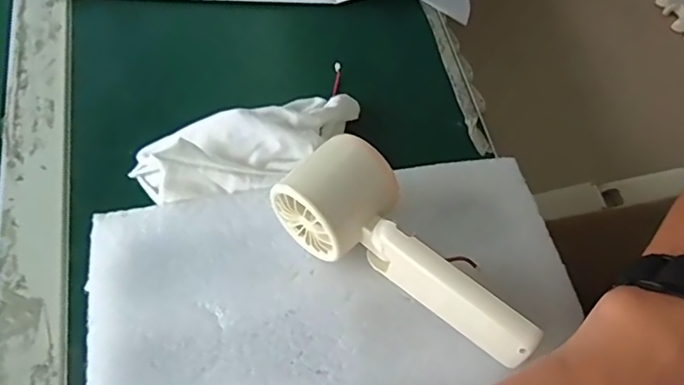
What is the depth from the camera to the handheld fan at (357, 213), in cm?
29.7
